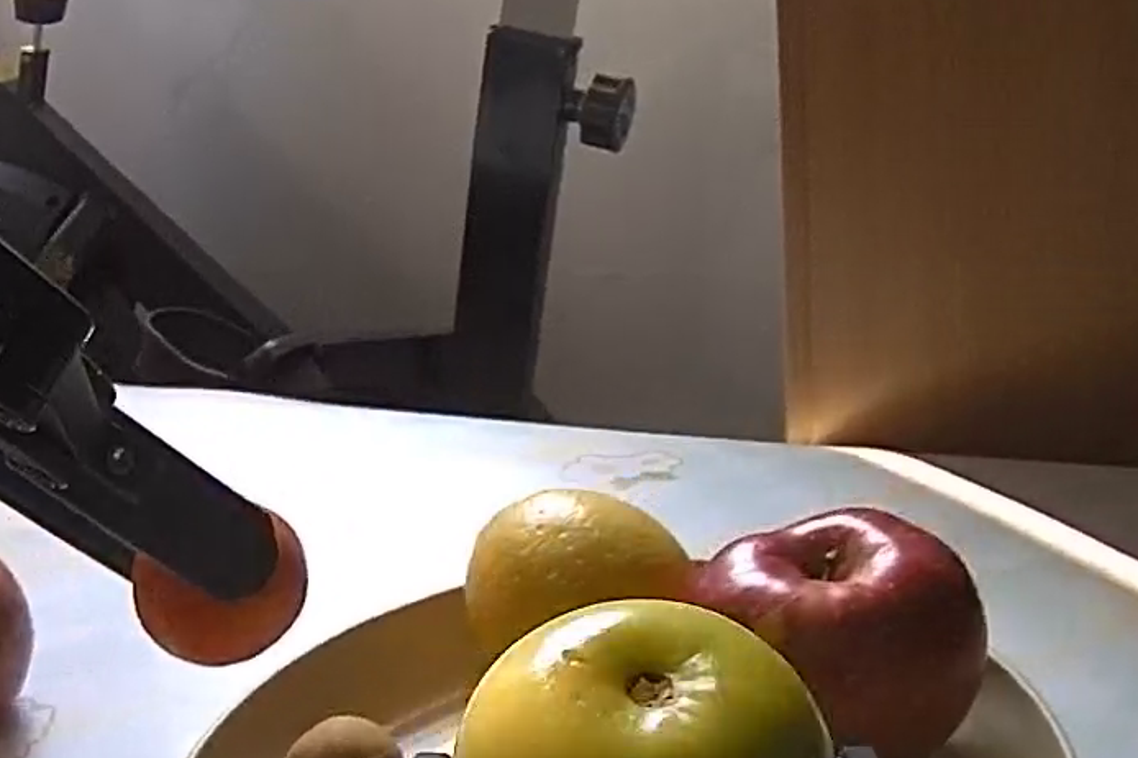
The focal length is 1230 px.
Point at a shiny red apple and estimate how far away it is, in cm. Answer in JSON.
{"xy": [861, 598], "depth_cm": 24.3}
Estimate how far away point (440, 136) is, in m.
1.13
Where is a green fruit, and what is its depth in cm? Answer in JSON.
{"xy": [641, 752], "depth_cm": 11.7}
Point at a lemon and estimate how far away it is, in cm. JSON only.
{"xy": [559, 553], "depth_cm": 28.4}
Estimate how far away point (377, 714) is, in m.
0.30
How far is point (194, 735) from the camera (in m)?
0.31
